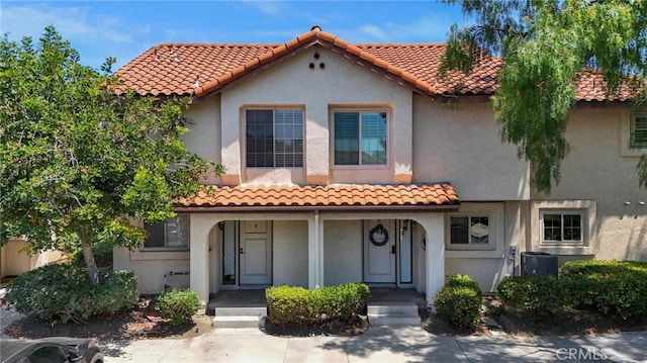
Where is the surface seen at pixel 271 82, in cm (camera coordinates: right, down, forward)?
(-132, -252, 1135)

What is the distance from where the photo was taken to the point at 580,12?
7285 millimetres

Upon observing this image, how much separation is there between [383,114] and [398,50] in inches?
177

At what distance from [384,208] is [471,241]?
339 centimetres

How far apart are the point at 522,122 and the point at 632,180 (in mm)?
6839

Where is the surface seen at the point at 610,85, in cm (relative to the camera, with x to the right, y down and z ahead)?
(504, -169, 785)

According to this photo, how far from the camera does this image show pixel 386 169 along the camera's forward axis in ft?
38.1

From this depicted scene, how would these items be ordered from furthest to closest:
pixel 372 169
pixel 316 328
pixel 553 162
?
pixel 372 169 > pixel 316 328 > pixel 553 162

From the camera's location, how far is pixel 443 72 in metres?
10.6

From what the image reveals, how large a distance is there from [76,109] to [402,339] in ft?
26.6

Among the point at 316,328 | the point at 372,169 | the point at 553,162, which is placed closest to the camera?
the point at 553,162

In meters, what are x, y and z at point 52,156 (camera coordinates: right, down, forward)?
(-4.94, -0.46, 8.12)

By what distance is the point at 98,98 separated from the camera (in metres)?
9.45

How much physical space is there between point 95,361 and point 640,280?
1076cm

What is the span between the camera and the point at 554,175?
8242mm

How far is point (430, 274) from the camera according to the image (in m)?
10.7

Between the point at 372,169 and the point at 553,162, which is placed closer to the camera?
the point at 553,162

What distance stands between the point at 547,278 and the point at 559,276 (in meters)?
1.05

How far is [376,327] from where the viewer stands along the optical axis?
10023 millimetres

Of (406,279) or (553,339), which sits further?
(406,279)

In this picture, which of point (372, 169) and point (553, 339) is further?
point (372, 169)

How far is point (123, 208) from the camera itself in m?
8.99

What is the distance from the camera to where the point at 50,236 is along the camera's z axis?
28.6 feet
